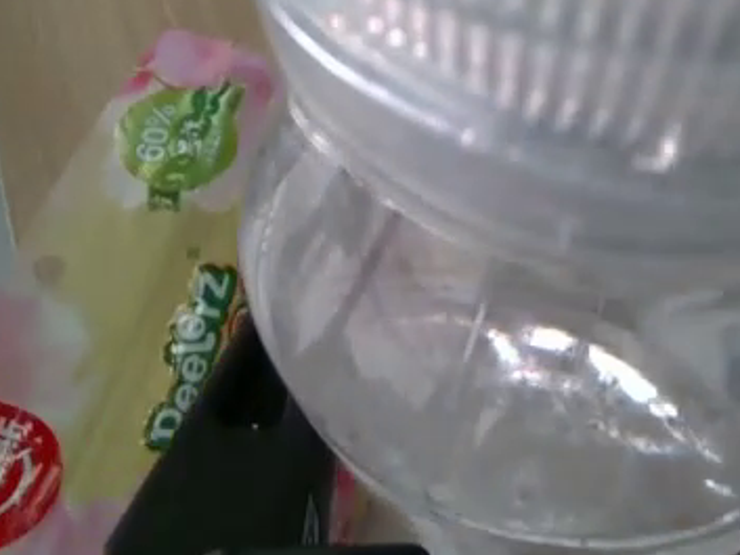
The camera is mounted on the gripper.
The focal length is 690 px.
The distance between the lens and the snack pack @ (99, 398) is one hundred eighty-eight millimetres.
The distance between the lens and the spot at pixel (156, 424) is one hundred eighty-eight millimetres.
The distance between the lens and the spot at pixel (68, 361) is one hundred ninety millimetres.
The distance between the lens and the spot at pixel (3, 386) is one hundred eighty-nine millimetres.
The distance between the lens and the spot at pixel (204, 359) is one hundred ninety-four millimetres.
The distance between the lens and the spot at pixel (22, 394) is one hundred eighty-eight millimetres.
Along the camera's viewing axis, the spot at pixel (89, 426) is one hundred eighty-six millimetres out.
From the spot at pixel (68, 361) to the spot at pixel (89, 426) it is eighteen millimetres.
